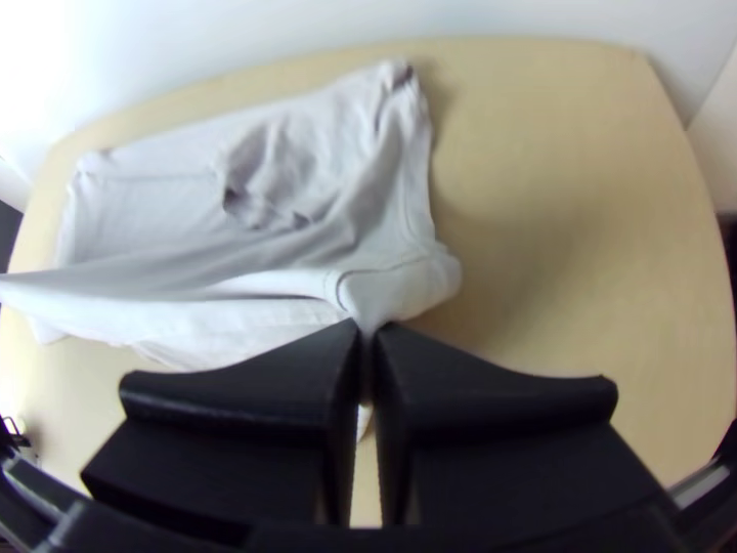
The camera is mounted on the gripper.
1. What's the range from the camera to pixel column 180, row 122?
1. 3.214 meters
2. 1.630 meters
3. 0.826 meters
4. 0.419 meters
4. 0.419 meters
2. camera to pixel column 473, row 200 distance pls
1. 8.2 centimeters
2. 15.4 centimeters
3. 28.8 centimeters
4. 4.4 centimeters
3. 28.8 centimeters
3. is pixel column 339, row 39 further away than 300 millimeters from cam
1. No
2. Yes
2. Yes
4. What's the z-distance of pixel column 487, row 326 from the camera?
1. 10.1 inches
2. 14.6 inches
1. 10.1 inches
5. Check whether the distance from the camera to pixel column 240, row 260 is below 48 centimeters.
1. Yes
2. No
1. Yes
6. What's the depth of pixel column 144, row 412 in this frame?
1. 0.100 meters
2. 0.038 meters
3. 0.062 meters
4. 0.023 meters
2. 0.038 meters
